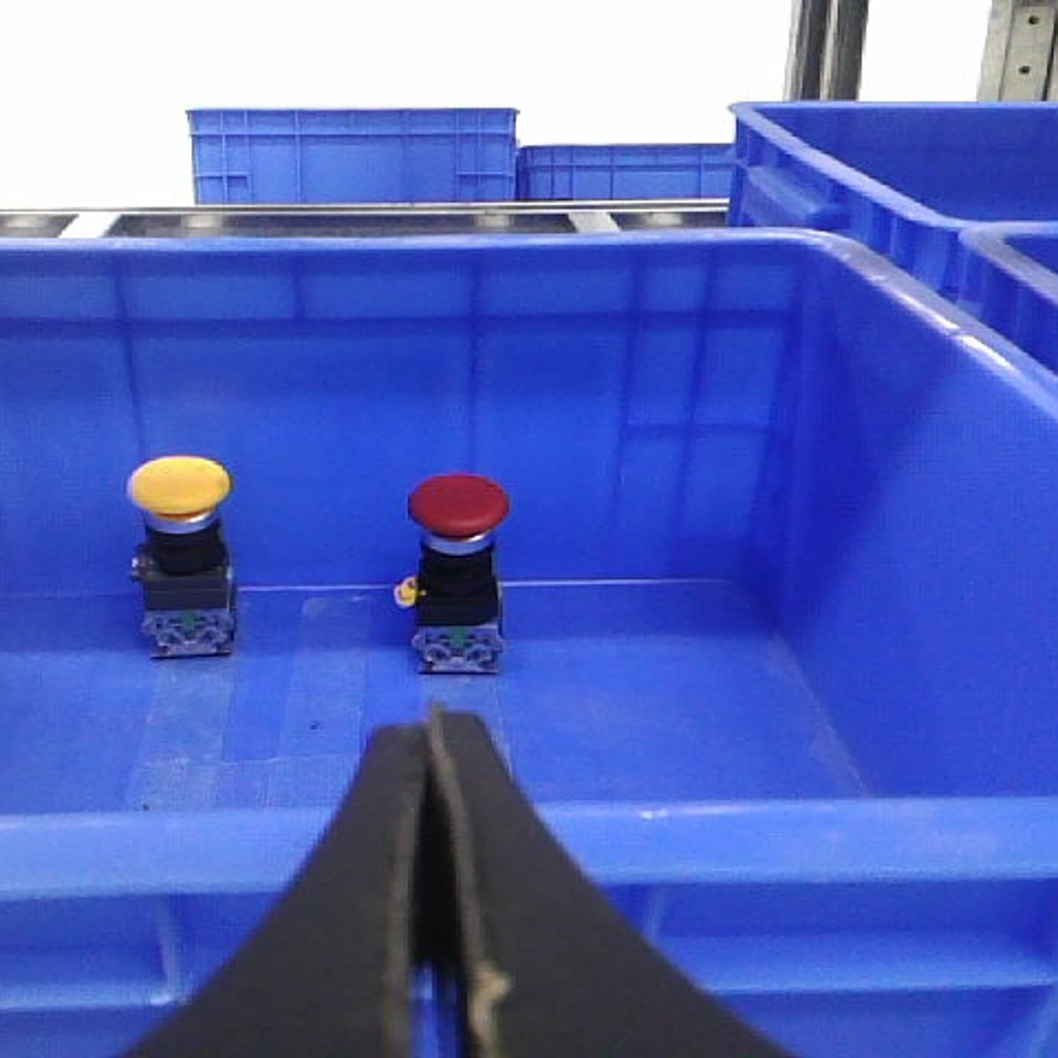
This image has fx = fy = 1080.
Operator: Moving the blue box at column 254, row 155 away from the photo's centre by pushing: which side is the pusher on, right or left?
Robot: right
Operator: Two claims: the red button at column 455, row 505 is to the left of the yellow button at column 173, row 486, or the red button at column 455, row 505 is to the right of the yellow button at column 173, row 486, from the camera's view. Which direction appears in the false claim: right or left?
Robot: left
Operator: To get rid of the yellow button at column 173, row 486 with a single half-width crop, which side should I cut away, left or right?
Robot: left
